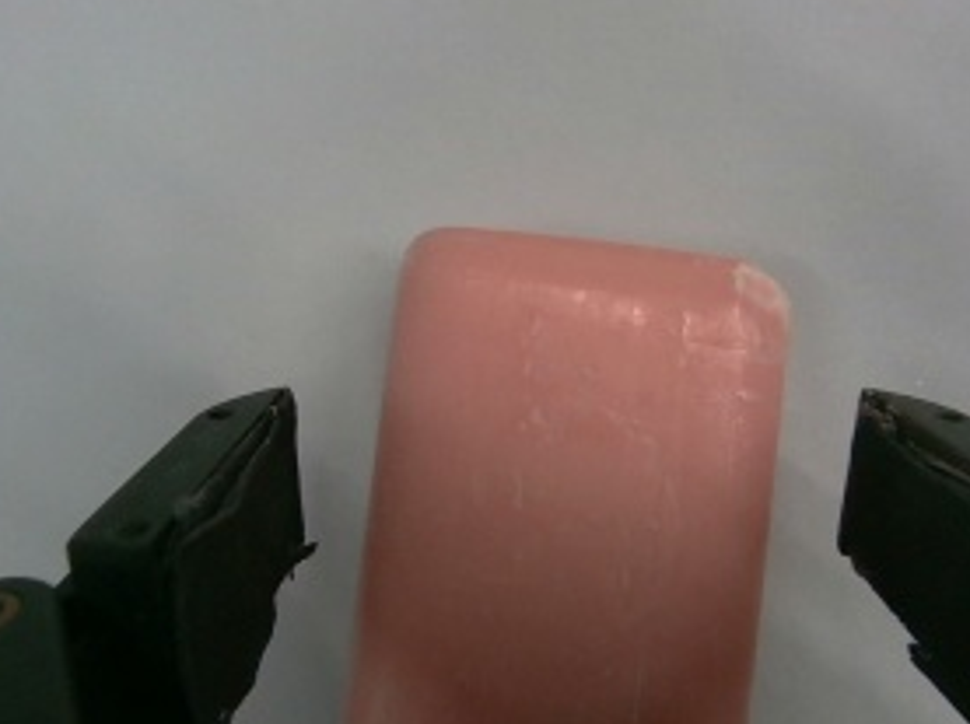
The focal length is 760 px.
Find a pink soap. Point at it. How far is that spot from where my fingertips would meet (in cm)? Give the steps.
Where the fingertips would meet: pixel (566, 449), depth ≈ 11.2 cm
Pink soap: pixel (576, 459), depth ≈ 9.2 cm
Forward = object depth - fingertip depth = 9.2 - 11.2 = -2.0 cm
Right of the fingertips ≈ 0.0 cm
Down from the fingertips ≈ 0.0 cm
Total distance = √(forward² + right² + down²) = √((-2.0)² + 0.0² + 0.0²) = 2.0 cm
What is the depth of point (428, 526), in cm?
9.2
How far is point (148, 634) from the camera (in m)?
0.065
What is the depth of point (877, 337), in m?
0.124
